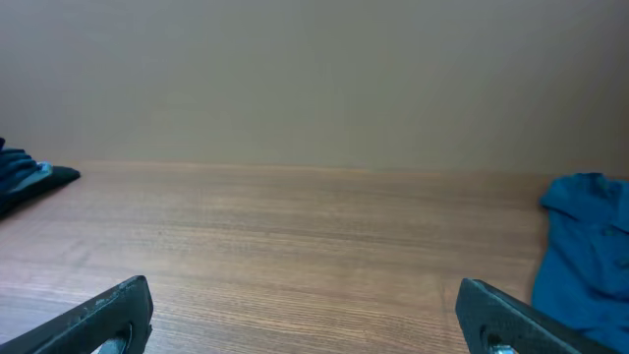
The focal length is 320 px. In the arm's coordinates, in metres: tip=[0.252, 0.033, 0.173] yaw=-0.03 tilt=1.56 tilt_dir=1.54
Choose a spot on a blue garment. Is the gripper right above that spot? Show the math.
Blue garment: at (587, 261)
Where the gripper would land: below the image
Error right in the image ≈ 0.288 m
Error up in the image ≈ 0.199 m
Image right, in the arm's axes = (cos(yaw), sin(yaw)) = (cos(-0.03), sin(-0.03)) = (1.000, -0.030)
Image up, in the arm's axes = (-sin(yaw), cos(yaw)) = (0.030, 1.000)
Move = error right · image right + error up · image up = 0.288 · (1.000, -0.030) + 0.199 · (0.030, 1.000) = (0.294, 0.190) m
Goal = tip + move = (0.252, 0.033) + (0.294, 0.190) = (0.546, 0.223) m
Distance to move = √(0.294² + 0.190²) = 0.350 m
Lined up (within 0.02 m)? 0.350 ≥ 0.02, so no
